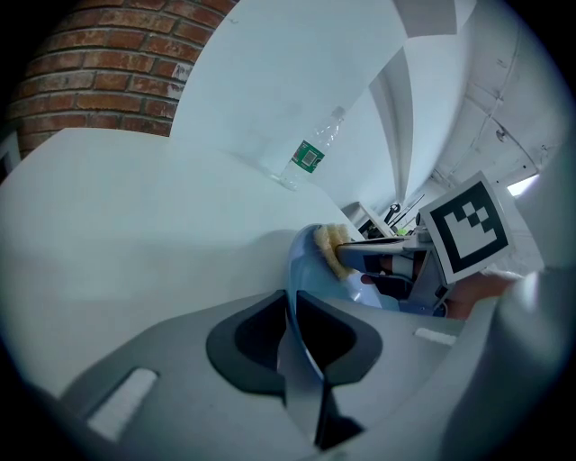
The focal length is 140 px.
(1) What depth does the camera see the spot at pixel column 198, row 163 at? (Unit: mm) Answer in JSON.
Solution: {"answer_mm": 198}
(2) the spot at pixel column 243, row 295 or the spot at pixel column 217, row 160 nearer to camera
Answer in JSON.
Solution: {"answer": "spot at pixel column 243, row 295"}
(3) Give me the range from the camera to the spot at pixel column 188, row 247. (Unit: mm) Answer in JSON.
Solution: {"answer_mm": 107}
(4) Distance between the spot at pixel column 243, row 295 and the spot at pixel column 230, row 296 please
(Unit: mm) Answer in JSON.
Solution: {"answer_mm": 11}
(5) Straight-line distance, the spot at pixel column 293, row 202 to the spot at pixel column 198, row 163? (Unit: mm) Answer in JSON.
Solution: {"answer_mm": 207}
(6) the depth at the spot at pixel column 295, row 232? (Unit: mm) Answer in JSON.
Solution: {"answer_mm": 225}
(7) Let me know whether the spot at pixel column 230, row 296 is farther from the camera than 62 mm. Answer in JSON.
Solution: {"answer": true}
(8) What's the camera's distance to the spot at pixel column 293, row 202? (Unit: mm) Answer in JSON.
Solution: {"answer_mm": 306}
